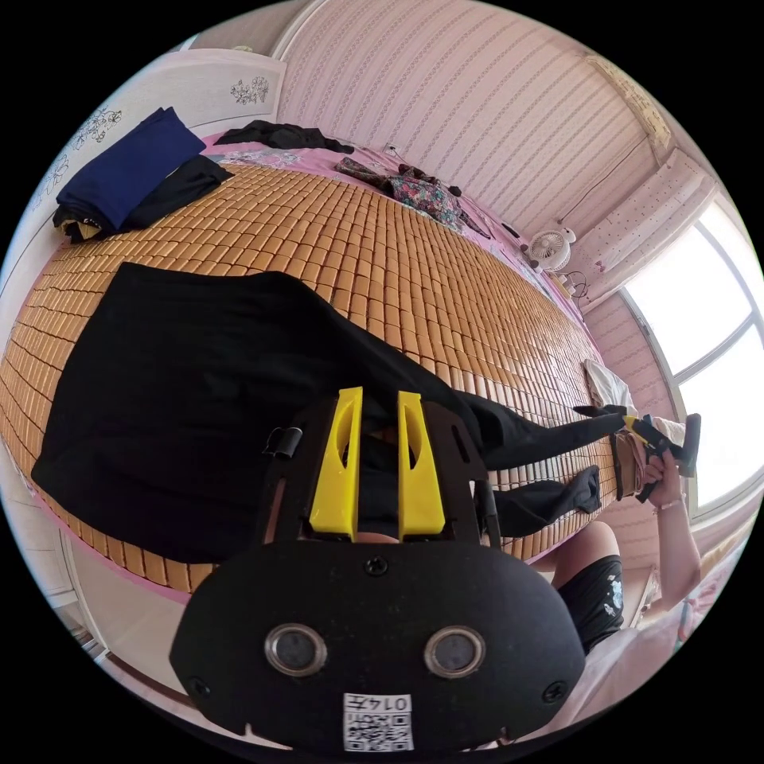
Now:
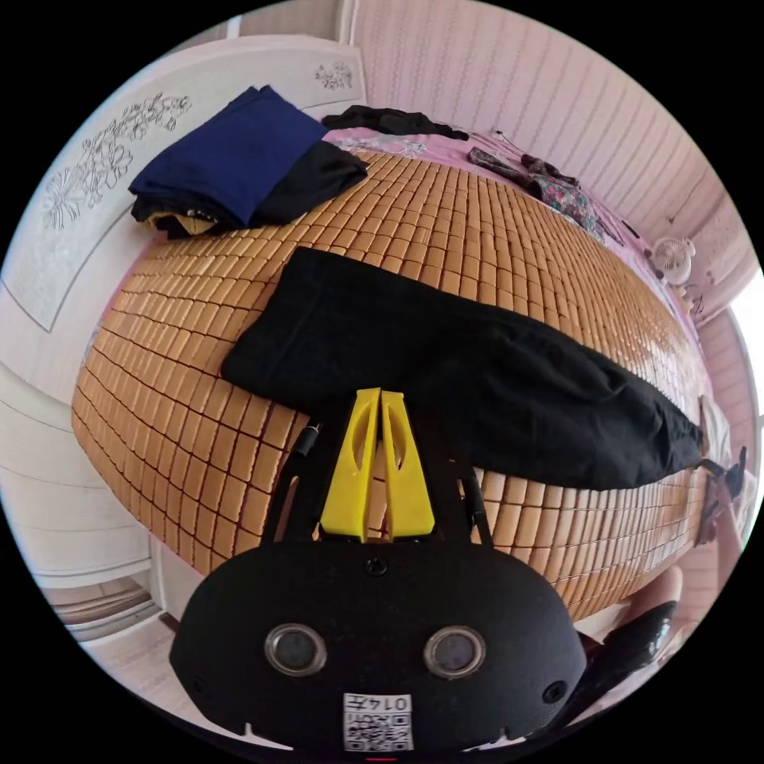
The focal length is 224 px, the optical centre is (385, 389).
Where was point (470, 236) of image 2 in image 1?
[286, 224]
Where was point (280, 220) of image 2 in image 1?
[142, 225]
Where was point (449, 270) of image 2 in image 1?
[251, 249]
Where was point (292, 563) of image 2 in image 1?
on the gripper
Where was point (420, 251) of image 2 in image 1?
[233, 239]
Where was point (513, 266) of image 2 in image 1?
[319, 242]
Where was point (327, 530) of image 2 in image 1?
on the gripper
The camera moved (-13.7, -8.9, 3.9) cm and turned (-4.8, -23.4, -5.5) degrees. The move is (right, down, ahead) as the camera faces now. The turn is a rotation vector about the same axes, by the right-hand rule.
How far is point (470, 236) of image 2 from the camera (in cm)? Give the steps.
In image 1: (286, 224)
Lens distortion: too large to triangulate
Depth by eye ≈ 26.8 cm
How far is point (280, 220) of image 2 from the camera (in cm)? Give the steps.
In image 1: (142, 225)
Lens distortion: too large to triangulate
Depth by eye ≈ 24.0 cm
